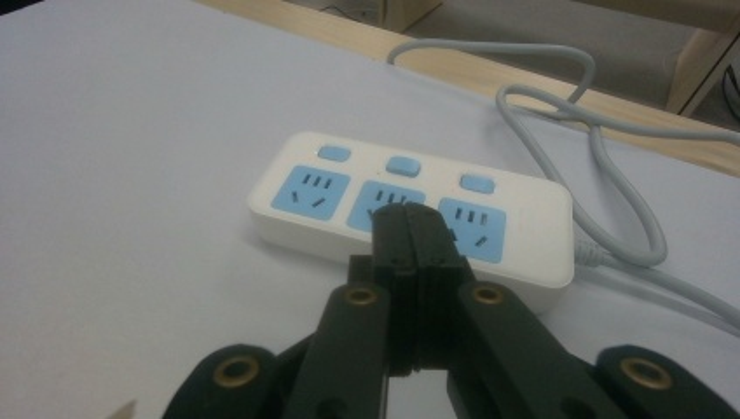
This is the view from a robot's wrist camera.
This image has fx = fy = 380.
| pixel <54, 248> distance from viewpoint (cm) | 22 |
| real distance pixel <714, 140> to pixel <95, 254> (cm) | 42 |
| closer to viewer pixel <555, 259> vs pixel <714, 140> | pixel <555, 259> |
